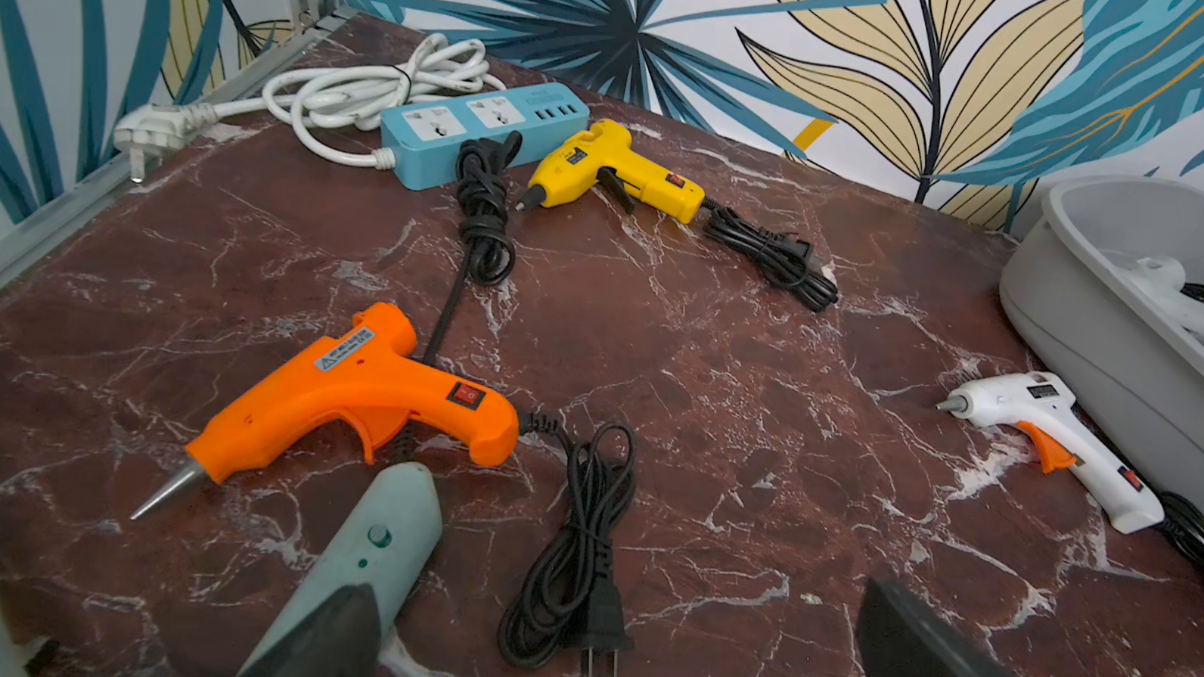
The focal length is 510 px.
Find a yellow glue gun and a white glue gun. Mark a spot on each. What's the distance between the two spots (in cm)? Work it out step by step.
Yellow glue gun: at (616, 172), depth ~ 40.1 cm
White glue gun: at (1049, 431), depth ~ 35.2 cm
Difference in the image plane ~ 35.1 cm
Depth difference = 40.1 - 35.2 = 4.9 cm
Straight-line distance = sqrt(difference in the image plane**2 + depth difference**2) = sqrt(35.1**2 + 4.9**2) = 35.4 cm
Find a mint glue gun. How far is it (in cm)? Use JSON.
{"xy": [381, 541], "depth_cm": 19.8}
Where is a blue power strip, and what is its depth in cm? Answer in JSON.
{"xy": [483, 132], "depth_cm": 36.7}
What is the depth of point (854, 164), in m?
0.56
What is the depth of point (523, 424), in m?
0.27
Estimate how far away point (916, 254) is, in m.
0.48
